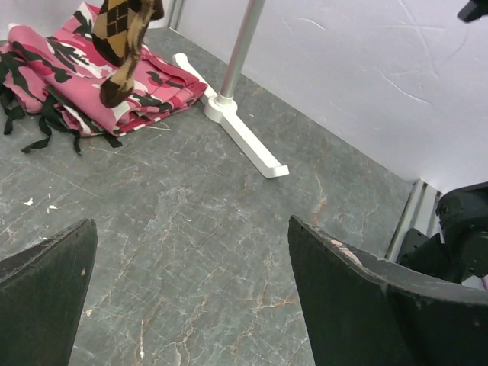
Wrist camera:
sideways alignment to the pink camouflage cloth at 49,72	left 20.1 cm
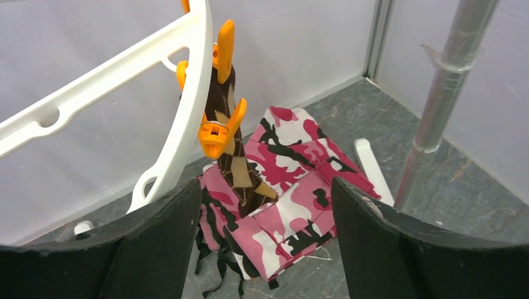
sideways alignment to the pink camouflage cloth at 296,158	right 6.0 cm
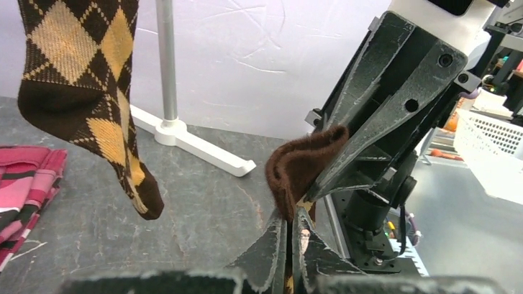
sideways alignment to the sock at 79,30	left 14.3 cm
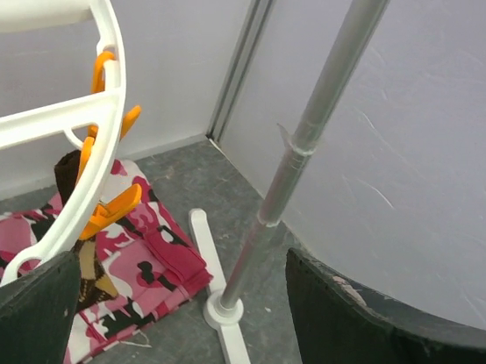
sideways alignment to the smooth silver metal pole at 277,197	right 8.8 cm
